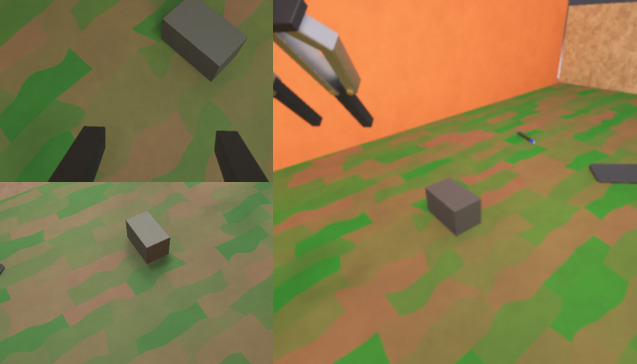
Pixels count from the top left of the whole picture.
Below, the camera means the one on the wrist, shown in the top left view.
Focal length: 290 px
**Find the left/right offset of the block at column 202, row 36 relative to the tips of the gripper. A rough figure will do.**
5 cm to the right.

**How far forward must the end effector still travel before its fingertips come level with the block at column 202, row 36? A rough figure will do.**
25 cm.

